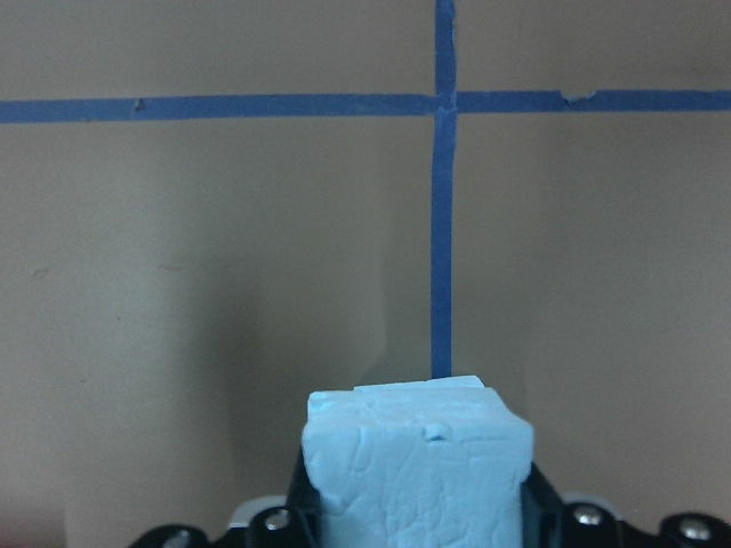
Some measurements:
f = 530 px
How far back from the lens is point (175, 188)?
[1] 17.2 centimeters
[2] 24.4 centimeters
[2] 24.4 centimeters
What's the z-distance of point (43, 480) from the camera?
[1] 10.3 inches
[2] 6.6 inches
[1] 10.3 inches
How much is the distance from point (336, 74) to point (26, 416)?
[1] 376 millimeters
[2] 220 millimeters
[2] 220 millimeters
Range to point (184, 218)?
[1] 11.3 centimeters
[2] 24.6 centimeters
[2] 24.6 centimeters
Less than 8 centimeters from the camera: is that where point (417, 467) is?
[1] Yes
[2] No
[2] No
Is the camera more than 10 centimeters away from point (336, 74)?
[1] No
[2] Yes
[2] Yes
